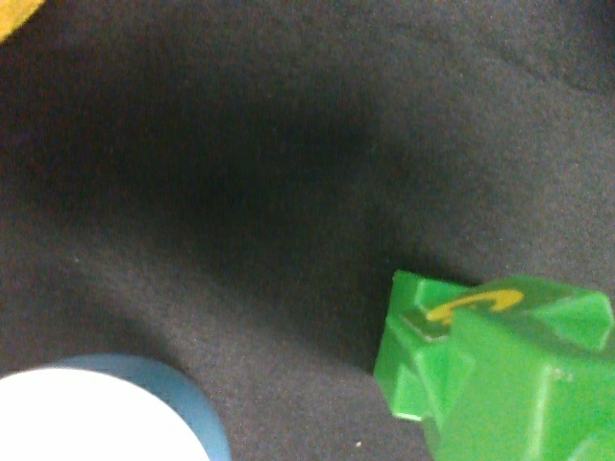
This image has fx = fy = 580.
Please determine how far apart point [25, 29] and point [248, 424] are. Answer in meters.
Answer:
Approximately 0.128 m
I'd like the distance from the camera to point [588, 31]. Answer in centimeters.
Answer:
Approximately 16.3 cm
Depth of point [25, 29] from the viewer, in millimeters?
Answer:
Approximately 166 mm
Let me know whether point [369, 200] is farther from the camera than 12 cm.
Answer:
Yes
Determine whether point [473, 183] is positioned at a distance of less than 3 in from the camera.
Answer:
No
